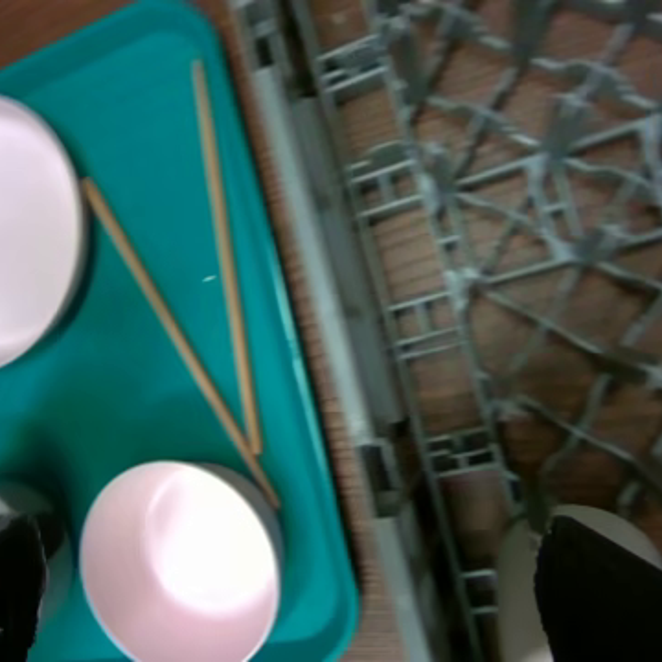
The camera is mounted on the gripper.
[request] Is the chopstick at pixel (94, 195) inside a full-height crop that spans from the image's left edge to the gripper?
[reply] Yes.
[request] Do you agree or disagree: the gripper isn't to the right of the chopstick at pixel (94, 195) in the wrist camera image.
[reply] Disagree.
